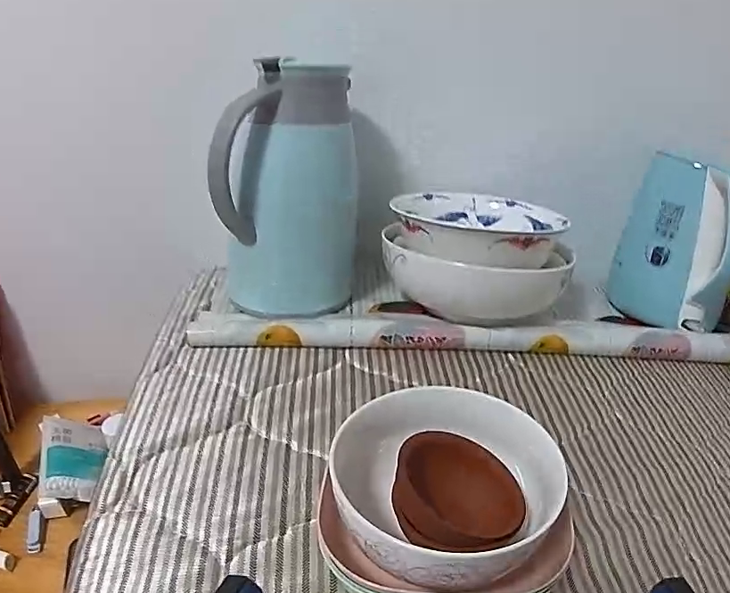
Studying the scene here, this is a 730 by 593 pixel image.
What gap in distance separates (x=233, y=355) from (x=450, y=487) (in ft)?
0.877

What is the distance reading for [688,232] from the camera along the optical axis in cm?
50.9

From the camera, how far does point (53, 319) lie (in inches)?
25.40

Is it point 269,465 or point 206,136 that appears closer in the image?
point 269,465

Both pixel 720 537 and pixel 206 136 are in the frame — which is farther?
pixel 206 136

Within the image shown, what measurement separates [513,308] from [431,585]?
0.304m

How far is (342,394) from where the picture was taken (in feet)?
1.409

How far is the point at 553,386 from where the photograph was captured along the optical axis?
45.3 cm

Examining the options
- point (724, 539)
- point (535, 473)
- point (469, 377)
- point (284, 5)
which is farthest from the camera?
point (284, 5)

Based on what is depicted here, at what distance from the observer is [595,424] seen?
40.9 cm

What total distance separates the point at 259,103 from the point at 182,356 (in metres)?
0.228

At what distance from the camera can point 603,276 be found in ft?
2.233

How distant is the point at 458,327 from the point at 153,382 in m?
0.271

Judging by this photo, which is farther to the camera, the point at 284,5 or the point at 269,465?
the point at 284,5

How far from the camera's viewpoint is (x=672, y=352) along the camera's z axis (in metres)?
0.496

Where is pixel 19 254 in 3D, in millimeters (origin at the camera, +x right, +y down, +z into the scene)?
(-443, -82, 605)

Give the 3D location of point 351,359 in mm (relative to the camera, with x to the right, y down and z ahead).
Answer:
(-12, 55, 476)

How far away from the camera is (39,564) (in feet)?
1.448

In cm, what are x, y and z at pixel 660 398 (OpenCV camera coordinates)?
(27.2, 8.5, 44.9)

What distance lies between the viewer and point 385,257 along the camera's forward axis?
52.8cm

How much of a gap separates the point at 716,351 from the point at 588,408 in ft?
0.671

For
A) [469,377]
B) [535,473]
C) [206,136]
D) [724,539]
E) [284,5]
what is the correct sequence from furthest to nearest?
1. [206,136]
2. [284,5]
3. [469,377]
4. [724,539]
5. [535,473]

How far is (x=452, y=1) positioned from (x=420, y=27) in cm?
4.6
